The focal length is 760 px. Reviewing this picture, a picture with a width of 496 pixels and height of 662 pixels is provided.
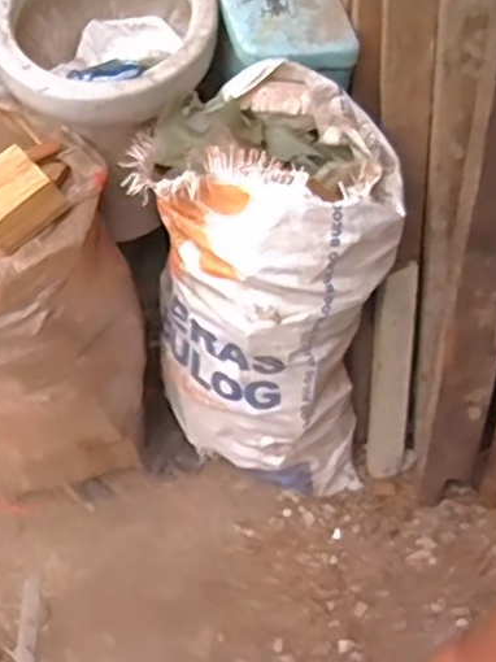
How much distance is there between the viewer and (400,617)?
135.0cm

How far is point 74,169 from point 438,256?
1.918 ft

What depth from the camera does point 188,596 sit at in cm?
138.2

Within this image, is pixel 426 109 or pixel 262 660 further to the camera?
pixel 262 660

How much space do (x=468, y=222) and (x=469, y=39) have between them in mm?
259

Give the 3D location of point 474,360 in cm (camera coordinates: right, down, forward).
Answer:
(37.0, 4.5, 123.6)

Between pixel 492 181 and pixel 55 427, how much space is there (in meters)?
0.780

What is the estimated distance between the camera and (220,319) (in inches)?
45.25

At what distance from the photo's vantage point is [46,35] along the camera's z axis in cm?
124.7

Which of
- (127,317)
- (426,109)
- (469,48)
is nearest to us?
(469,48)

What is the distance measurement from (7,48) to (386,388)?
0.842m

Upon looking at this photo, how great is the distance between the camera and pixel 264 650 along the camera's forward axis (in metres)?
1.329

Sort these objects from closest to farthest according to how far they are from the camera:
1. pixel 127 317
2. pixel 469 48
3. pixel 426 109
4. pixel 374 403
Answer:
pixel 469 48, pixel 426 109, pixel 127 317, pixel 374 403

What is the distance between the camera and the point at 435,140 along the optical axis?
1.101 m

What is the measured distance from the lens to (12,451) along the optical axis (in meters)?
1.278

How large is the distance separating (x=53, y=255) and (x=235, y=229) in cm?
24.7

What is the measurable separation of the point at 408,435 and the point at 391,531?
177mm

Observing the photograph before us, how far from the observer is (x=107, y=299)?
1.160 metres

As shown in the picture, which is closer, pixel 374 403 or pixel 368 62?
pixel 368 62

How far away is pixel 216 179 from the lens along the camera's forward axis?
3.387ft

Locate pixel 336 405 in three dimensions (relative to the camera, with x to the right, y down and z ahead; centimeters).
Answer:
(15.9, 12.9, 136.0)

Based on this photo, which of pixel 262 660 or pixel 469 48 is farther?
pixel 262 660

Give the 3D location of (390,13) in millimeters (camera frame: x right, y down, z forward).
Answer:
(201, -449, 1033)
